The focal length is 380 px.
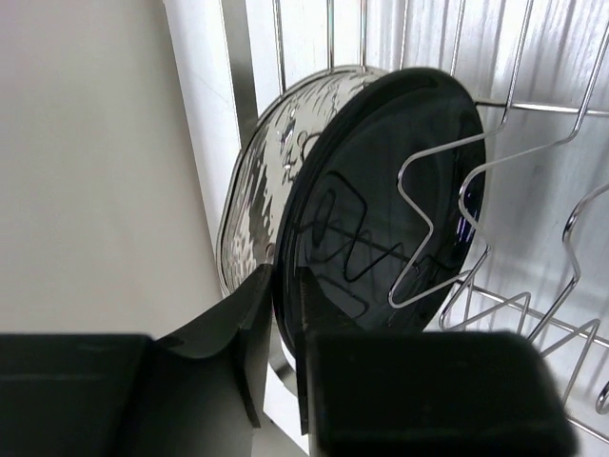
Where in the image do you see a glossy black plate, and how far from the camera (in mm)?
(381, 190), 167 mm

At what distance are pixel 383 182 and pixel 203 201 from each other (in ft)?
1.273

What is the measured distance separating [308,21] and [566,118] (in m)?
0.182

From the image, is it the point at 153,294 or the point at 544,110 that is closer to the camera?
the point at 544,110

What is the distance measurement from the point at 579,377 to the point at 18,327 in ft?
1.687

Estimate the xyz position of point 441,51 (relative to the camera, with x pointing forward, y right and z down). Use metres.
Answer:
(0.213, 0.083, -0.103)

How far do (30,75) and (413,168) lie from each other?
376 millimetres

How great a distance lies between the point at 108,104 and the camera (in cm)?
40.5

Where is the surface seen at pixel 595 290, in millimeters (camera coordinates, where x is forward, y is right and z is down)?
(200, 161, 32)

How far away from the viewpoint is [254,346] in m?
0.093

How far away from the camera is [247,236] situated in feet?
0.515

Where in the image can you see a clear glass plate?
[255, 181]

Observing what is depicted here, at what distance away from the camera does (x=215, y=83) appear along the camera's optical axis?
39.0 centimetres

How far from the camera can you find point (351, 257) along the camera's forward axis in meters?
0.171

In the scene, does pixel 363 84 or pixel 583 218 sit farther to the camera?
pixel 583 218

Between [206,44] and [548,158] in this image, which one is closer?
[548,158]

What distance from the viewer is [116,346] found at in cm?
3.4

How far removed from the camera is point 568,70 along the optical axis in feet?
0.570

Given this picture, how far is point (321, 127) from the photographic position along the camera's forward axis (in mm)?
142
